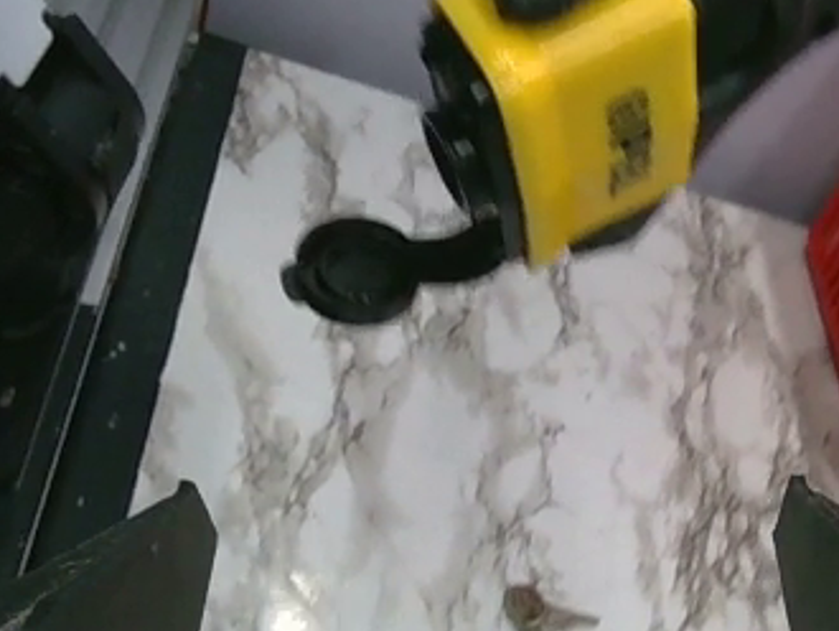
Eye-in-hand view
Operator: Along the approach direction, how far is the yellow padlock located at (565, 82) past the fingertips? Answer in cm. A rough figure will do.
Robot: 5 centimeters
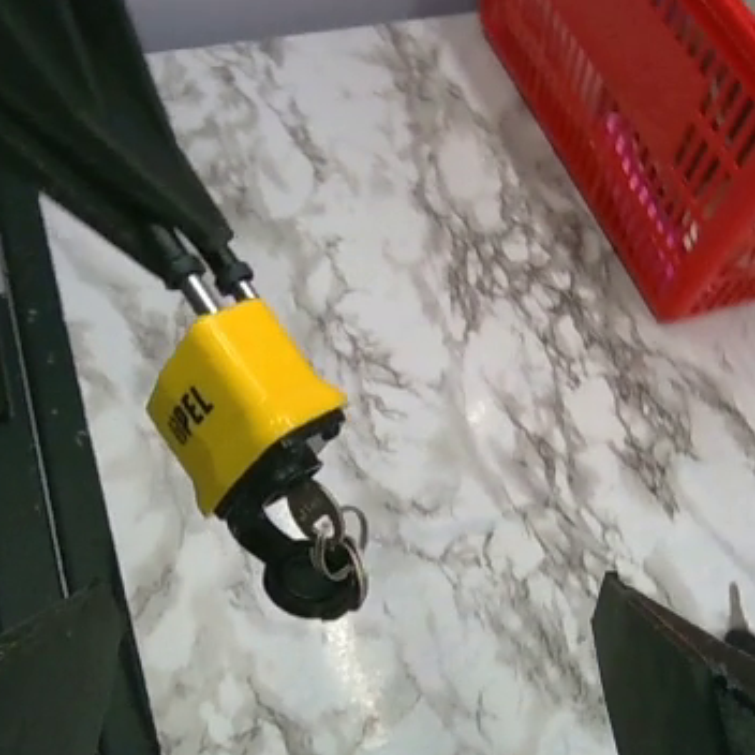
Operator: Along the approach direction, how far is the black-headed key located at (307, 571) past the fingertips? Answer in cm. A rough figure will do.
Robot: 4 centimeters
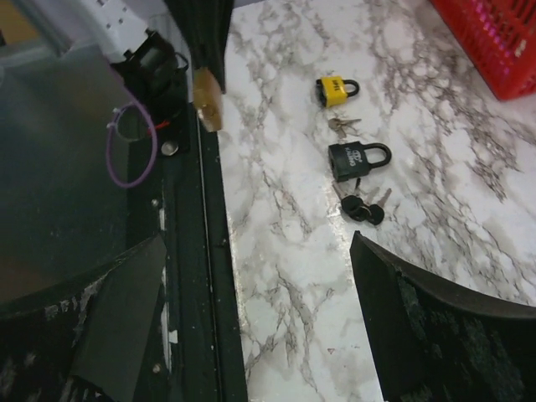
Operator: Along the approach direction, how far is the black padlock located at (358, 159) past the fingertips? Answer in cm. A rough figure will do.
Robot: 27 centimeters
